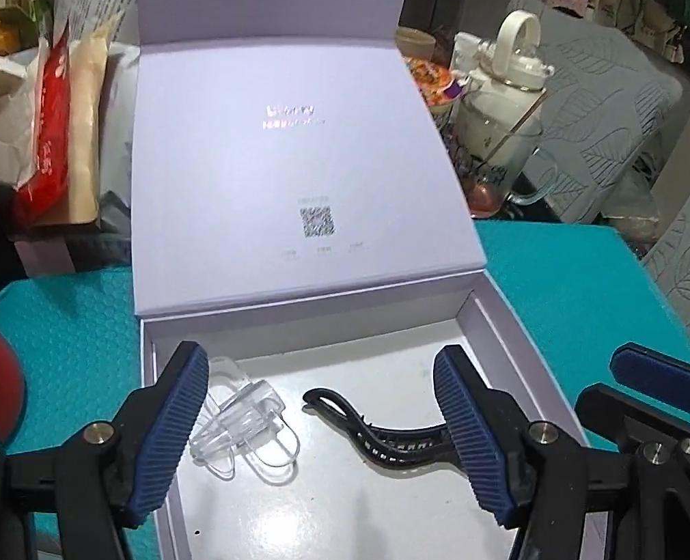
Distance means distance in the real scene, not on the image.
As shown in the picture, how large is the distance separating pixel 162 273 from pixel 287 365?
3.89 inches

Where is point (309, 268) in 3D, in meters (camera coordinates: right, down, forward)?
(-0.020, -0.006, 0.240)

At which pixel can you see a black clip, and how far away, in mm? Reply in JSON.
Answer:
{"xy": [380, 433], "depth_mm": 229}

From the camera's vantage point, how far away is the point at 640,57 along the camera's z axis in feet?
1.718

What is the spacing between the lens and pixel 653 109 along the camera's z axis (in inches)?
18.55

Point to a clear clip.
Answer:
[247,426]

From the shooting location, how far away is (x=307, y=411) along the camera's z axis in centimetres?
24.8

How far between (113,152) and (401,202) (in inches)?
8.30

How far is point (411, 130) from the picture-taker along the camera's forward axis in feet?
0.968

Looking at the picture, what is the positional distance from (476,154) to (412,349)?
0.642ft

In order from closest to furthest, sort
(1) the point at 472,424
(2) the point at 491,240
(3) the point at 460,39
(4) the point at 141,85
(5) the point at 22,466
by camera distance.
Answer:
(5) the point at 22,466 < (1) the point at 472,424 < (4) the point at 141,85 < (2) the point at 491,240 < (3) the point at 460,39

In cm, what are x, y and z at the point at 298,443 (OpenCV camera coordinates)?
(-2.6, 9.7, 23.3)

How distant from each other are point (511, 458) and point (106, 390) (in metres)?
0.239

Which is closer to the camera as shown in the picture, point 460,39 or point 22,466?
point 22,466

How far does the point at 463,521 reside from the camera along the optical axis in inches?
8.40

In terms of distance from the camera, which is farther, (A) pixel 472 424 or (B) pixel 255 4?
(B) pixel 255 4

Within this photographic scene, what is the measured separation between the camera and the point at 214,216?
23.5 cm

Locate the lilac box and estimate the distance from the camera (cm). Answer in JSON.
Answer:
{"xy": [514, 337], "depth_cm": 25.3}

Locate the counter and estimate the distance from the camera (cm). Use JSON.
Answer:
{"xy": [73, 344], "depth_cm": 24.0}

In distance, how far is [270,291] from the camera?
22.9 centimetres

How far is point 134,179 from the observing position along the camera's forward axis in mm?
229

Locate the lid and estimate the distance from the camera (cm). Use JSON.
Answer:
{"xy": [298, 160], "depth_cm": 26.1}
